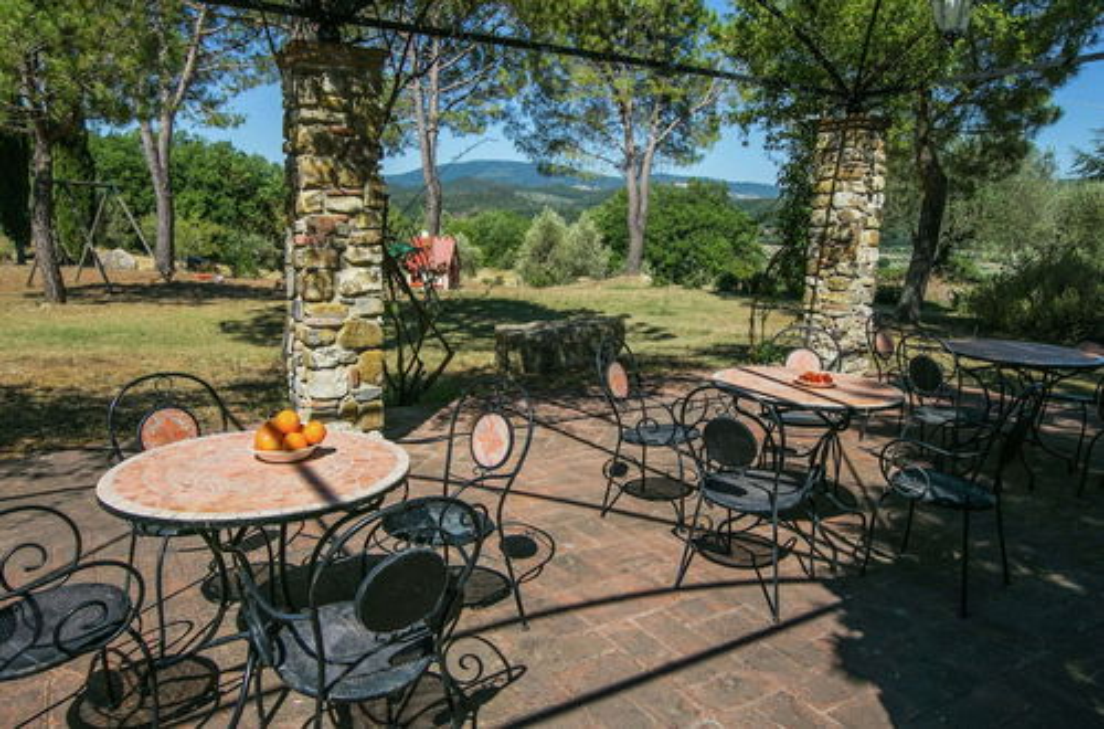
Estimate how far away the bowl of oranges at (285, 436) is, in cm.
263.2
